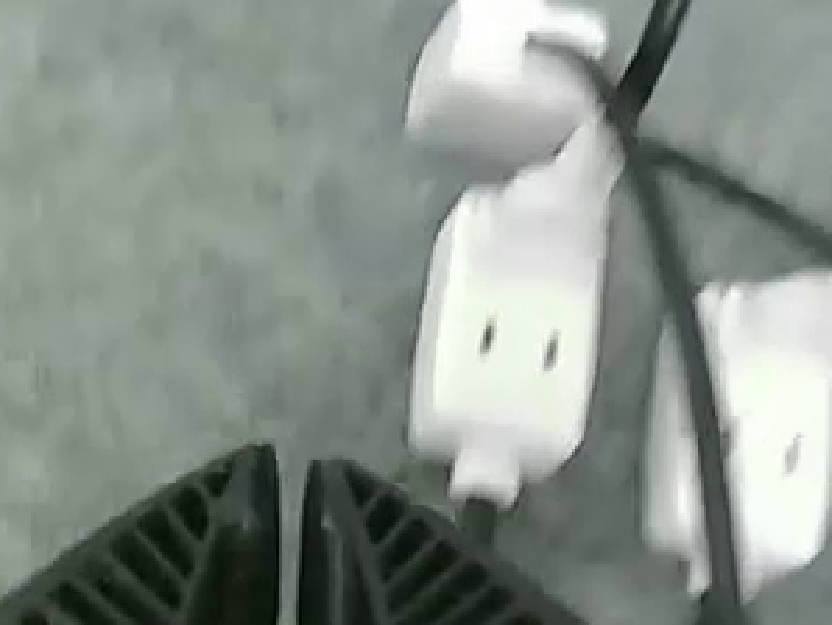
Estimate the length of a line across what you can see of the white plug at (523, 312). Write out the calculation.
Real span: about 3.2 cm
Opposite edges: (425, 301), (600, 322)
Apparent span = sqrt((600 - 425)^2 + (322 - 301)^2) = 176 px
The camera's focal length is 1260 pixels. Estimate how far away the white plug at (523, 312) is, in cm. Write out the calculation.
Distance = focal length * real span / apparent span = 1260 * 3.2 / 176 = 22.9 cm
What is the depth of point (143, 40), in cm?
26.2
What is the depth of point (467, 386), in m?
0.224
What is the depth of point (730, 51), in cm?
29.7
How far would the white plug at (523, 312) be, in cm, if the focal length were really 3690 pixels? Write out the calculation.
Distance = focal length * real span / apparent span = 3690 * 3.2 / 176 = 67.1 cm
